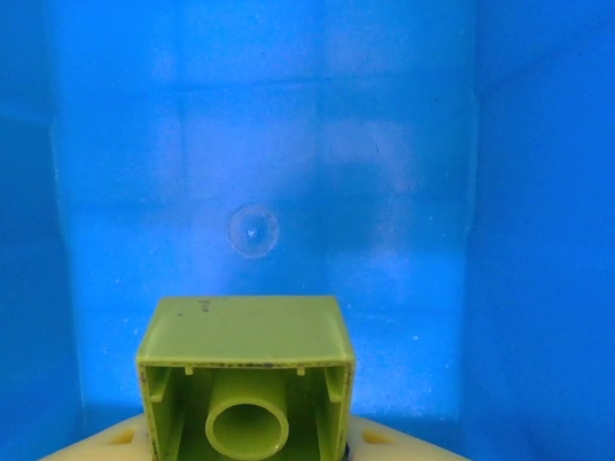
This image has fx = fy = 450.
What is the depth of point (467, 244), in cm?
13.0
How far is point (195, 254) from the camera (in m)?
0.144
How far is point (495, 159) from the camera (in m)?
0.116
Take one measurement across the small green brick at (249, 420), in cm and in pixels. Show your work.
Actual size ≈ 3.0 cm
Opposite edges: (148, 420), (347, 420)
Size in pixels = 347 - 148 = 199 px
